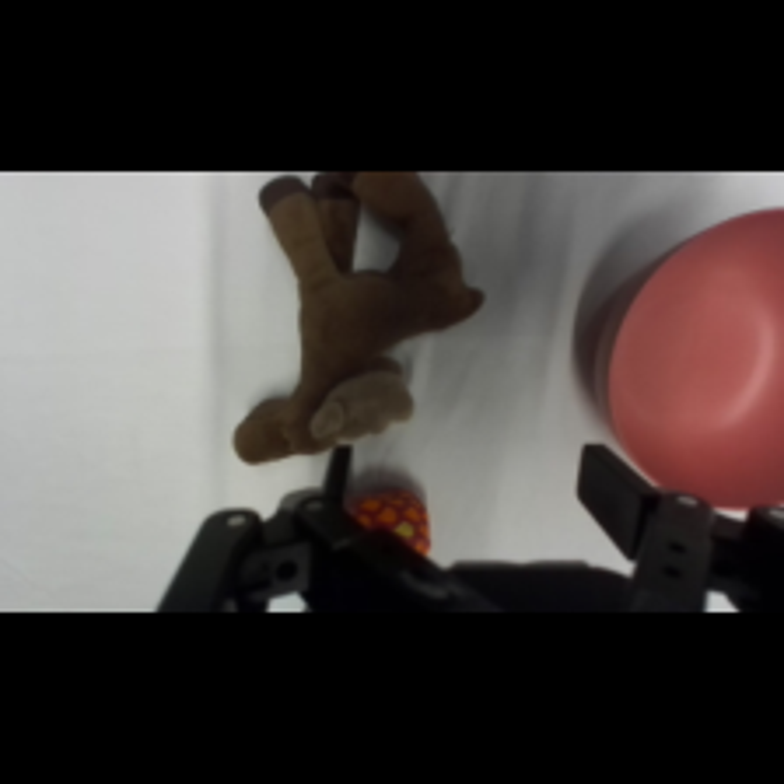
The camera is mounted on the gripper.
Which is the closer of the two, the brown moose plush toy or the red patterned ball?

the brown moose plush toy

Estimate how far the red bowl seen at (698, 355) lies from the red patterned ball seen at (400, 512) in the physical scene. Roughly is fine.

around 235 mm

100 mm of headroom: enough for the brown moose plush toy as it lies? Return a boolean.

true

